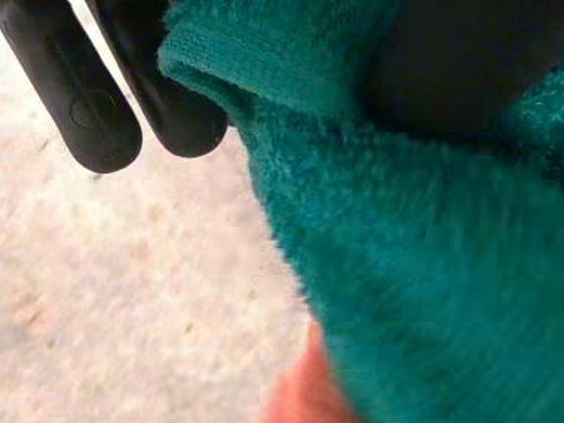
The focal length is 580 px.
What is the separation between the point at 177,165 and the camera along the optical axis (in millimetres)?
587

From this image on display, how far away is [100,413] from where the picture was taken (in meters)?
0.52

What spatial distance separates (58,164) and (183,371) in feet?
0.75

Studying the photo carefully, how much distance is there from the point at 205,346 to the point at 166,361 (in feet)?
0.12

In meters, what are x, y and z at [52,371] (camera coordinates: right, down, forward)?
(-0.201, 0.140, 0.516)

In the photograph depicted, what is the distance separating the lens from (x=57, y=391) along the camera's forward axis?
0.51 meters

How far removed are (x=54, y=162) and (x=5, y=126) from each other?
58 millimetres

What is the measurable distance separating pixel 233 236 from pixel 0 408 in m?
0.25

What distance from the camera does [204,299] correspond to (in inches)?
22.27

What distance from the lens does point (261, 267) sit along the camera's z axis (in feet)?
1.93

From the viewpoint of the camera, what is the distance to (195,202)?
22.97 inches

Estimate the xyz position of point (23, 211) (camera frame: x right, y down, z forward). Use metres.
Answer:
(-0.242, 0.000, 0.537)

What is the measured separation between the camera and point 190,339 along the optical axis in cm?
55.4

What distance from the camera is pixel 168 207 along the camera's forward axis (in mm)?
575

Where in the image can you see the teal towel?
[497,305]
